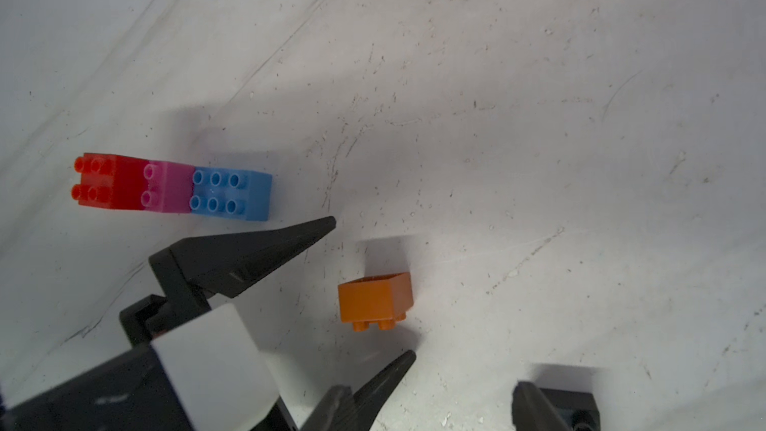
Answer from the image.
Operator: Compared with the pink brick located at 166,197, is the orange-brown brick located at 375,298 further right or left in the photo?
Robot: Right.
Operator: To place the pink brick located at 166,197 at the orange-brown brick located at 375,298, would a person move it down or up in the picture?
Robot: Down.
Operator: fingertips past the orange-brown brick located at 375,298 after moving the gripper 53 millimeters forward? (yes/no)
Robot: No.
